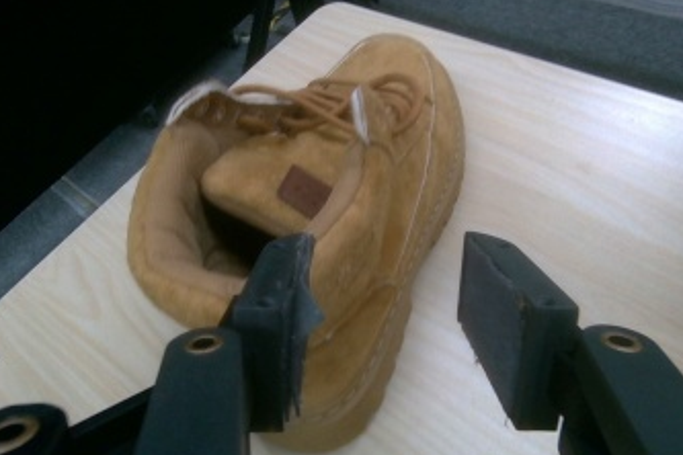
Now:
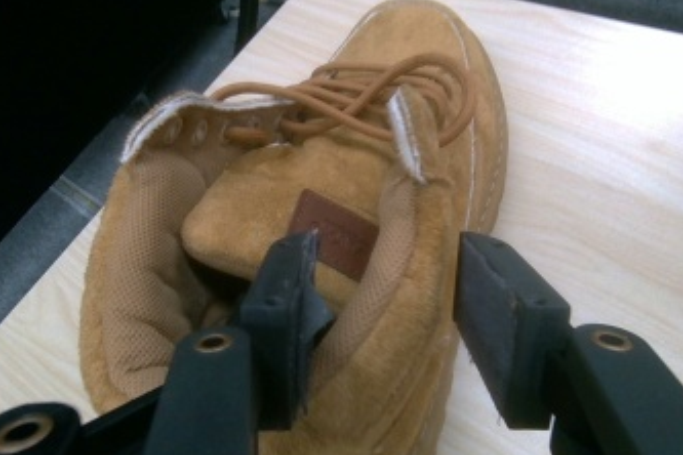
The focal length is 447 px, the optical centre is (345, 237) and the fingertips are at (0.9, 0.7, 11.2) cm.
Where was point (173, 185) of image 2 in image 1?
[198, 147]
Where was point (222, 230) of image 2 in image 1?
[231, 181]
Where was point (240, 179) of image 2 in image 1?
[246, 152]
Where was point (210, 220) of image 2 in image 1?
[223, 173]
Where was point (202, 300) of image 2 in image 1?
[208, 241]
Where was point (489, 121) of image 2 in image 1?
[446, 133]
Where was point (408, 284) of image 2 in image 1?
[352, 208]
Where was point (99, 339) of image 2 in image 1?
[142, 238]
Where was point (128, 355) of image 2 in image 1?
[161, 250]
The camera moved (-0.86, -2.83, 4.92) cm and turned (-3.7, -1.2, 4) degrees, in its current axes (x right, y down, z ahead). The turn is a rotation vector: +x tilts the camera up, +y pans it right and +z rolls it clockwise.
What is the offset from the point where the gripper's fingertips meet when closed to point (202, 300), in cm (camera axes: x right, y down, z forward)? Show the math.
In image 1: (208, 241)
Lens distortion: small
Without the rotation = (208, 241) rotated by (3.7, 1.2, -4) degrees = (218, 221)
Parallax in y = 221 − 300 = -79 px
Pixels from centre = 221 − 237 = -16 px
Depth = (focal length × move down − pixels from centre × move ahead) ÷ parallax = (447 × (-2.83) − (-16) × 4.92) ÷ (-79) = (-1265.01 − (-78.72)) ÷ (-79) = -1186.29 ÷ (-79) = 15.0 cm
Right of the camera = (x − centre x) × depth ÷ focal length = (202 − 345) × 15.0 ÷ 447 = -4.8 cm
Down from the camera = (y − centre y) × depth ÷ focal length = (300 − 237) × 15.0 ÷ 447 = 2.1 cm
From the fingertips = (right, down, depth) − fingertips = (-4.8, 2.1, 15.0) − (0.9, 0.7, 11.2) = (-5.7, 1.4, 3.8) cm
Between the fingers? no
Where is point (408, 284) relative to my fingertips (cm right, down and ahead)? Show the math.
In image 1: (352, 208)
Lens distortion: small
Without the rotation = (352, 208) rotated by (3.7, 1.2, -4) degrees = (358, 178)
Parallax in y = 178 − 284 = -106 px
Pixels from centre = 178 − 237 = -59 px
Depth = (focal length × move down − pixels from centre × move ahead) ÷ parallax = (447 × (-2.83) − (-59) × 4.92) ÷ (-106) = (-1265.01 − (-290.28)) ÷ (-106) = -974.73 ÷ (-106) = 9.2 cm
Right of the camera = (x − centre x) × depth ÷ focal length = (408 − 345) × 9.2 ÷ 447 = 1.3 cm
Down from the camera = (y − centre y) × depth ÷ focal length = (284 − 237) × 9.2 ÷ 447 = 1.0 cm
From the fingertips = (right, down, depth) − fingertips = (1.3, 1.0, 9.2) − (0.9, 0.7, 11.2) = (0.4, 0.3, -2.0) cm
Between the fingers? yes
